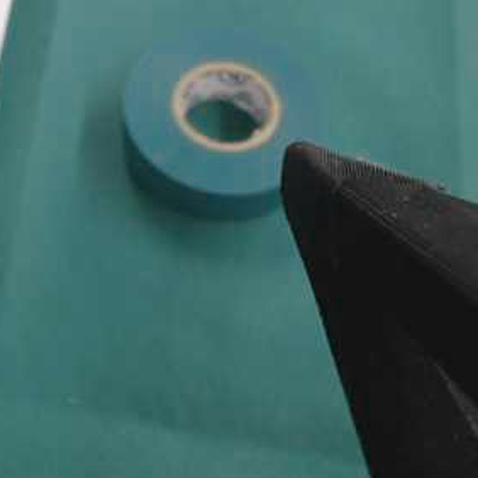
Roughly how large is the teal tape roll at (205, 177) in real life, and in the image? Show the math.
True size: about 6.6 cm
Edges: (124, 124), (316, 124)
Apparent size = 316 - 124 = 192 px
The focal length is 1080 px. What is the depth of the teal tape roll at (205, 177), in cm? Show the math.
Depth = focal length * true size / apparent size = 1080 * 6.6 / 192 = 37.1 cm
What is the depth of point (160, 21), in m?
0.42
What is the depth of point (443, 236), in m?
0.12
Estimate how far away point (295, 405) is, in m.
0.33
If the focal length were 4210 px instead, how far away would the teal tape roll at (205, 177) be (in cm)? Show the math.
Depth = focal length * true size / apparent size = 4210 * 6.6 / 192 = 144.7 cm
